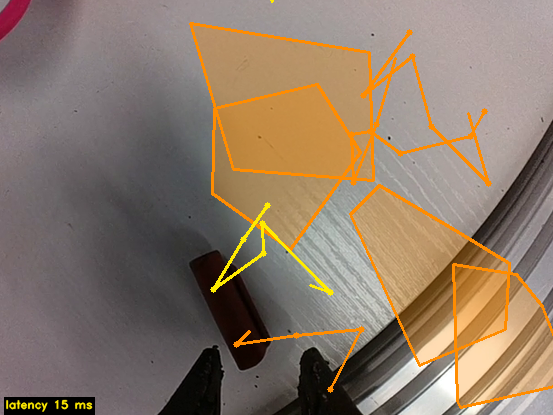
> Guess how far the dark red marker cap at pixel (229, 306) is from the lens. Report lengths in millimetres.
Around 98 mm
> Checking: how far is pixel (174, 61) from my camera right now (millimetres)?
Around 103 mm
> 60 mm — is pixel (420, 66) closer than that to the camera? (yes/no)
No
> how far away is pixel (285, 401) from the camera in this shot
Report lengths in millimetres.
Around 107 mm
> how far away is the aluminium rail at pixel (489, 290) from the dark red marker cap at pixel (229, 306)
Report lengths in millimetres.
Around 101 mm
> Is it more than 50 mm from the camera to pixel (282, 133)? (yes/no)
Yes
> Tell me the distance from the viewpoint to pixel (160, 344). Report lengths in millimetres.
Around 104 mm
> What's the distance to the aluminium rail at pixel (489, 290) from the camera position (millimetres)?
Around 100 mm
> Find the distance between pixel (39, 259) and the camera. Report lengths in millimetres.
Around 101 mm
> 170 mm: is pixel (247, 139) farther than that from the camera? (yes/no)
No
